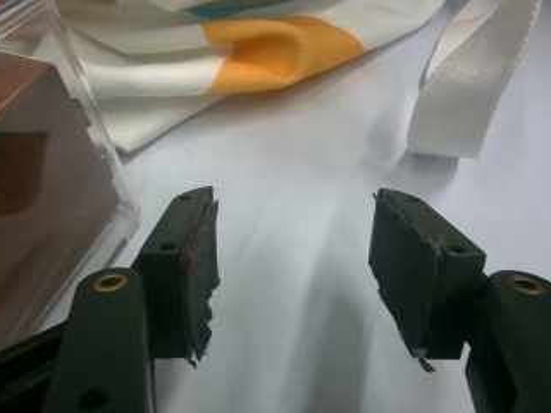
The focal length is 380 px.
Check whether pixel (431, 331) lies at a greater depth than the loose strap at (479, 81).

nope

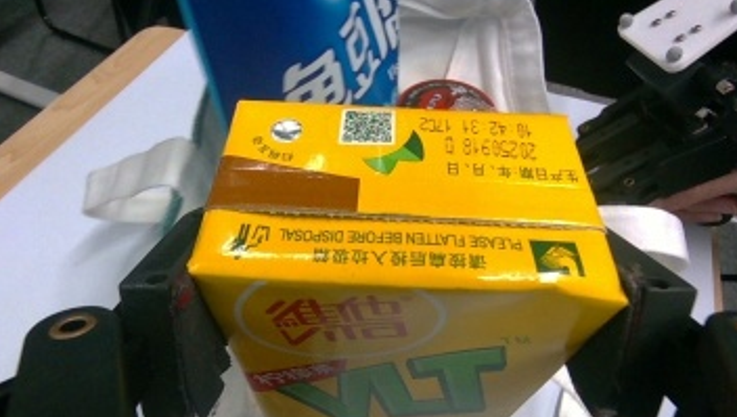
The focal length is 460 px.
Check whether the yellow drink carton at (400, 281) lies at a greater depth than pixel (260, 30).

nope

